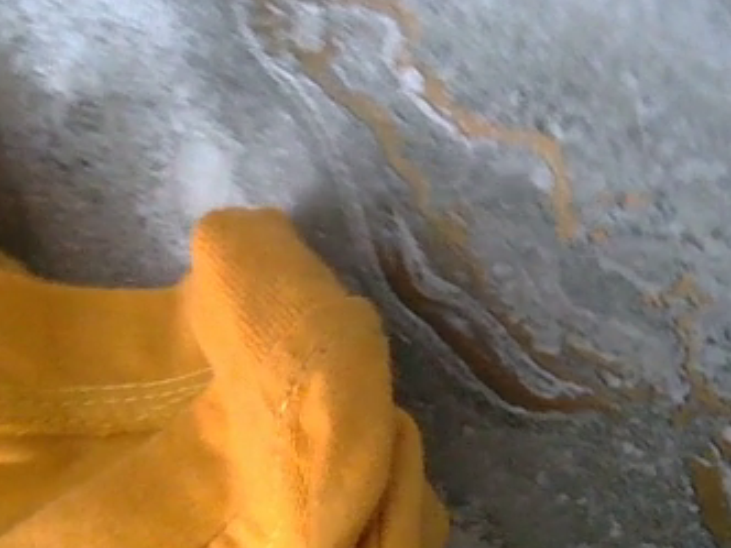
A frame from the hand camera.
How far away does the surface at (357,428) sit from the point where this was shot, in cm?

8.2 cm

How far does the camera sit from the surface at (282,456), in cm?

8.9 cm

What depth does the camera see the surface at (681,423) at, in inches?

3.5 in

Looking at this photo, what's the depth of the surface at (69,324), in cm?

12.2 cm

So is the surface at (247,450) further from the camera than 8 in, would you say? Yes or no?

no

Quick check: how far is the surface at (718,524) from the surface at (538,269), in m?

0.033 m

